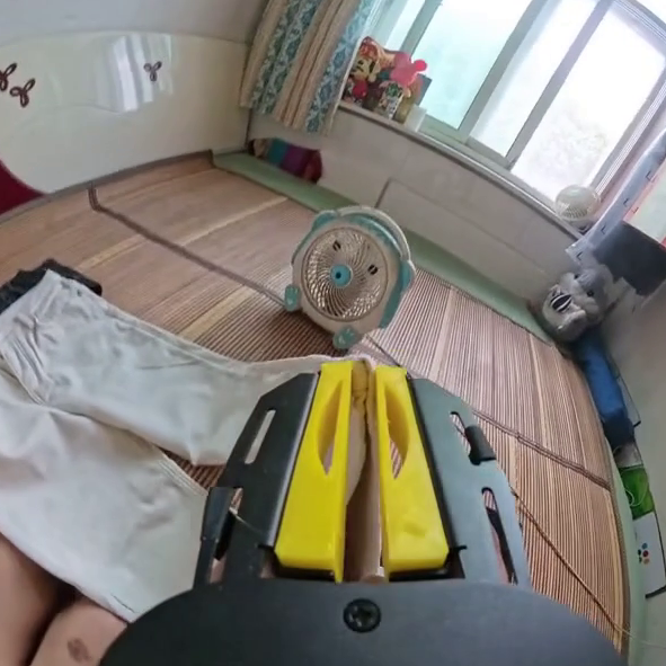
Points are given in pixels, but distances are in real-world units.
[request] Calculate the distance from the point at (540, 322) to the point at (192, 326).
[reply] Measured in 3D, the distance from the point at (540, 322) to the point at (192, 326) is 1.711 meters.
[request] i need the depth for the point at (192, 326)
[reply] In this image, the depth of the point at (192, 326) is roughly 0.796 meters.
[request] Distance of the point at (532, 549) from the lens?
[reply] From the lens, the point at (532, 549) is about 0.564 meters away.
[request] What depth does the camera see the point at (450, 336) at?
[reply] From where the picture was taken, the point at (450, 336) is about 1.160 meters away.
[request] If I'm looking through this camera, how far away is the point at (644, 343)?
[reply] The camera sees the point at (644, 343) at a depth of 1.200 meters.
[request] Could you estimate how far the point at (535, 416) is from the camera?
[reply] The point at (535, 416) is at a depth of 0.971 meters.
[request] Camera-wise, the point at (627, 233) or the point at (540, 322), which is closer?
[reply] Of the point at (540, 322) and the point at (627, 233), the one nearer the lens is the point at (627, 233).
